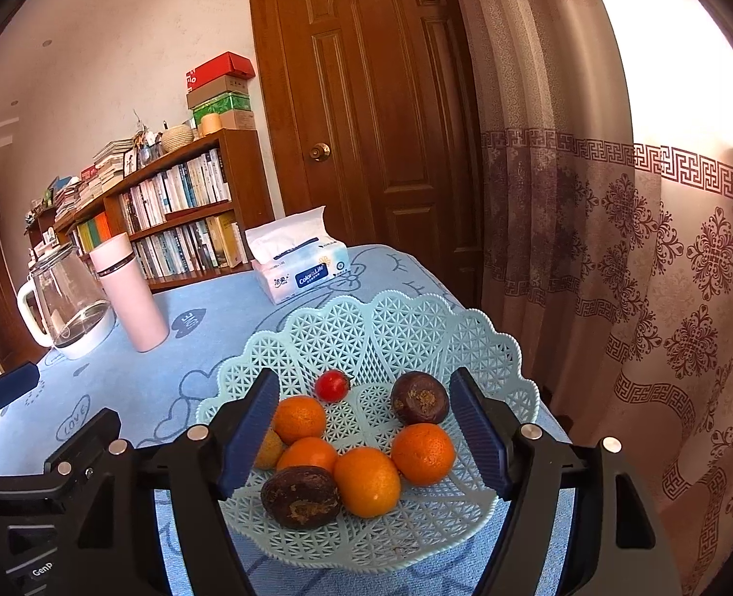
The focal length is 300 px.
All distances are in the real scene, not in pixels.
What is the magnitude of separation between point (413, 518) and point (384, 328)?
161 millimetres

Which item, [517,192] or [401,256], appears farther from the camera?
[517,192]

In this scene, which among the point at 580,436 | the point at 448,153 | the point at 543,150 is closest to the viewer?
the point at 543,150

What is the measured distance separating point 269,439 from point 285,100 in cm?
118.1

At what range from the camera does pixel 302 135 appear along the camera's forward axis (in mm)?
1010

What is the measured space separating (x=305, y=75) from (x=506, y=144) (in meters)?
0.792

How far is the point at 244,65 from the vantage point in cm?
82.9

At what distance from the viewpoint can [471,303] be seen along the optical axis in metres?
1.231

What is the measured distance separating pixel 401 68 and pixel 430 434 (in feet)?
3.767

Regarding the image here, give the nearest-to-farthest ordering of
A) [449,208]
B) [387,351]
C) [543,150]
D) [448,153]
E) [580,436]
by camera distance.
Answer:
[387,351] → [543,150] → [580,436] → [448,153] → [449,208]

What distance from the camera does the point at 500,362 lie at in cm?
18.0

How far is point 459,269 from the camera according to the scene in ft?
3.839

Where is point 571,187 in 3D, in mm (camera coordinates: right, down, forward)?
(530, -284, 599)

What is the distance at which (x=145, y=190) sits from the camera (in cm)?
101.1

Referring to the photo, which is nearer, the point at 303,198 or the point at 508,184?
the point at 508,184

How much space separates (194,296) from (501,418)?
0.514m

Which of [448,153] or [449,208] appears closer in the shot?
[448,153]

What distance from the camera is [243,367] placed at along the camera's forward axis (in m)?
0.219

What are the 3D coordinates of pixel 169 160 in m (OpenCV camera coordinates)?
(-0.752, -0.526, 0.871)

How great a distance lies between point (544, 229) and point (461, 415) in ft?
2.249

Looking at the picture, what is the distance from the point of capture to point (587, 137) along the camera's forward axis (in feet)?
1.516

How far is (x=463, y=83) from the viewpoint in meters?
0.835

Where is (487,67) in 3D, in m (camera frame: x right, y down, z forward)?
(0.334, -0.628, 0.584)
